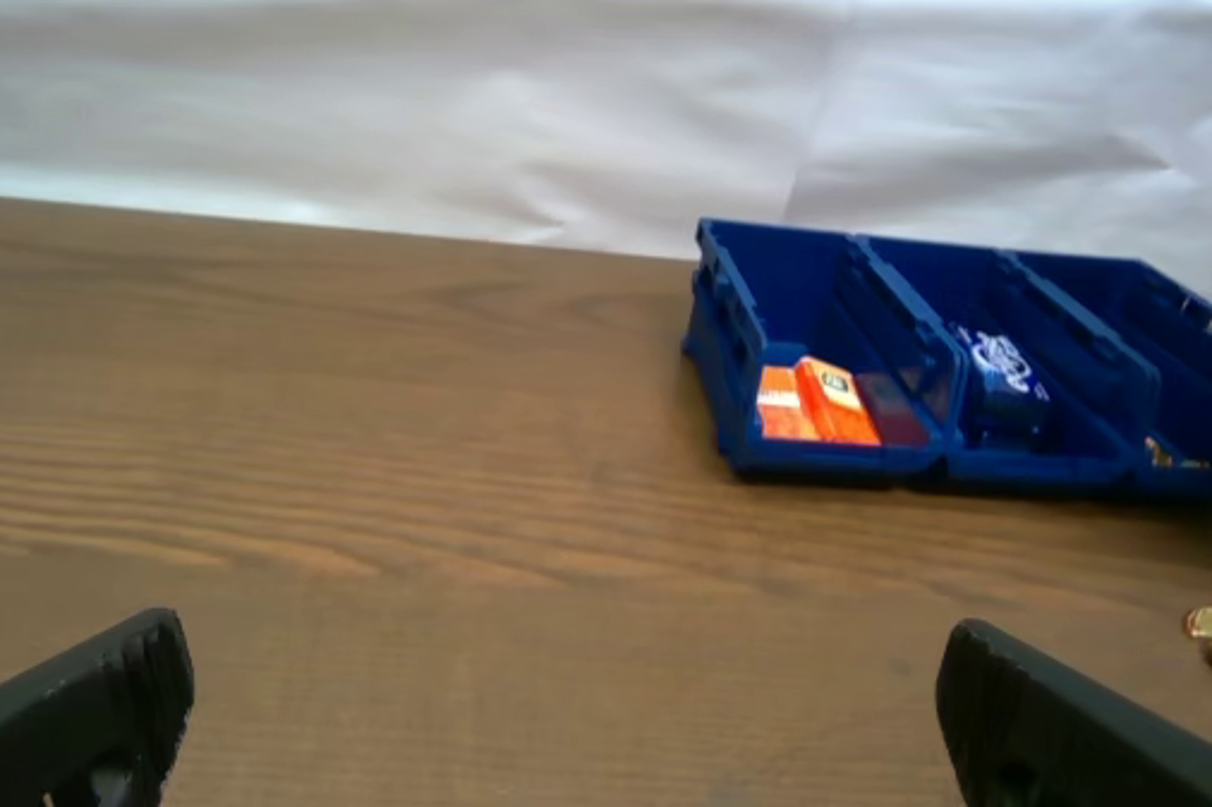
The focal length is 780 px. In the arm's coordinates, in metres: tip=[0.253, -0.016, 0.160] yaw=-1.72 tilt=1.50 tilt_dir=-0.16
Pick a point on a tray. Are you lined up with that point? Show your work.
Tray: at (1105, 389)
Spot straight below the gripper: below the picture
Error right in the picture ~ 0.277 m
Error up in the picture ~ 0.286 m
Picture right, in the arm's axes = (cos(yaw), sin(yaw)) = (cos(-1.72), sin(-1.72)) = (-0.149, -0.989)
Picture up, in the arm's axes = (-sin(yaw), cos(yaw)) = (0.989, -0.149)
Move = error right * picture right + error up * picture up = 0.277 * (-0.149, -0.989) + 0.286 * (0.989, -0.149) = (0.242, -0.317) m
New position = tip + move = (0.253, -0.016) + (0.242, -0.317) = (0.495, -0.333) m
Distance to move = sqrt(0.242**2 + (-0.317)**2) = 0.399 m
Lined up (within 0.02 m)? 0.399 >= 0.02, so no
